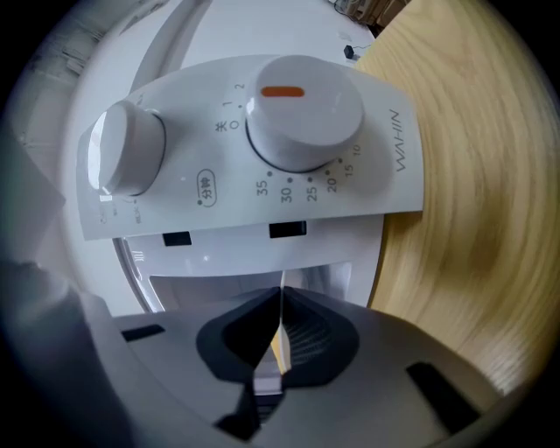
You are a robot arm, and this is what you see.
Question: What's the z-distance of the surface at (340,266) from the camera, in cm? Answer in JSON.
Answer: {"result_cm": 11.6}

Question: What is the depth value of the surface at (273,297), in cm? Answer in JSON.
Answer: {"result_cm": 9.4}

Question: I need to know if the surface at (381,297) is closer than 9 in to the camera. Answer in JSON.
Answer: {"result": true}

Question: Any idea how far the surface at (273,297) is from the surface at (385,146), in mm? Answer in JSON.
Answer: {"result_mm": 119}

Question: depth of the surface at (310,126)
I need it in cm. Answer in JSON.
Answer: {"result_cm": 3.9}

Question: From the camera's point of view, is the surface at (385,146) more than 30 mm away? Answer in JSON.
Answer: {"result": true}

